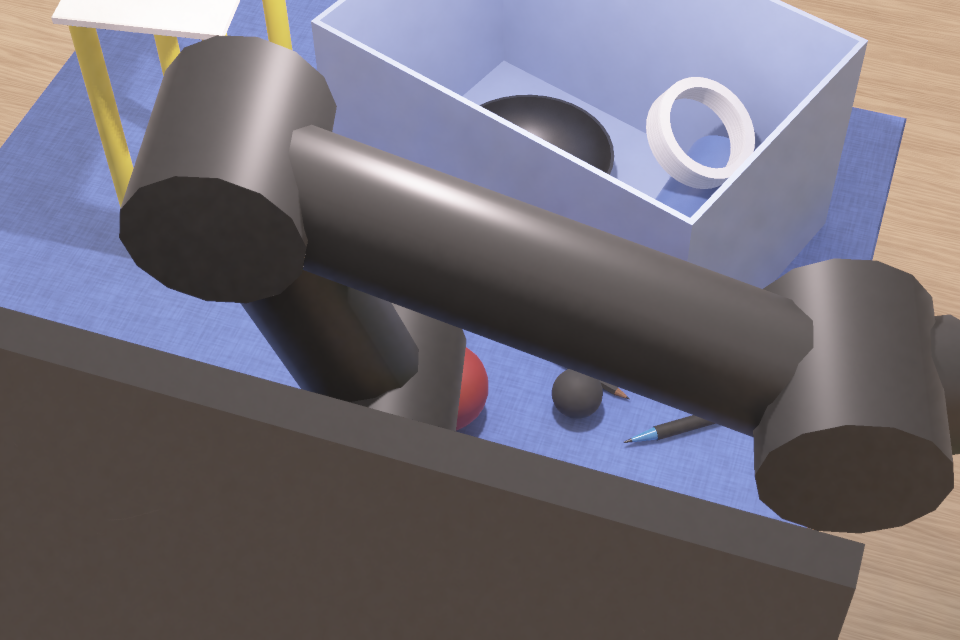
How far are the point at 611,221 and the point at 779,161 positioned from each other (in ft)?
0.490

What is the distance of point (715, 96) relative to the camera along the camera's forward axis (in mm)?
1339

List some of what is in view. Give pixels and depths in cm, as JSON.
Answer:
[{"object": "ball", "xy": [576, 394], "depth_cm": 125.5}]

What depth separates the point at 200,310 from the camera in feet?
4.486

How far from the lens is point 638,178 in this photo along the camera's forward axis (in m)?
1.459

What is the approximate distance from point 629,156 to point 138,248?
0.696 meters

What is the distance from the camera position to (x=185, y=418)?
630mm

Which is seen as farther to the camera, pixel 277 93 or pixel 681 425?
pixel 681 425

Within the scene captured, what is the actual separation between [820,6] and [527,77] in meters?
1.448

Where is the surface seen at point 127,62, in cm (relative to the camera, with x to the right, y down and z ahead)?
(-36.4, -26.6, 158.0)

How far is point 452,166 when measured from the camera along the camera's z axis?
1.280 metres

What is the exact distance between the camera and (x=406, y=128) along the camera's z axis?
4.225 ft

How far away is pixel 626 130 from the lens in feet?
4.923

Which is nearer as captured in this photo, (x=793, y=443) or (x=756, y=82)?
(x=793, y=443)

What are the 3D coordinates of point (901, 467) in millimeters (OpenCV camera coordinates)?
(229, 80, 830)

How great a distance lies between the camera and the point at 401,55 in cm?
140.7

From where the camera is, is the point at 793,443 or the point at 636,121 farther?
the point at 636,121

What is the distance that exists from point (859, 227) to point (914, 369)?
60.4 centimetres
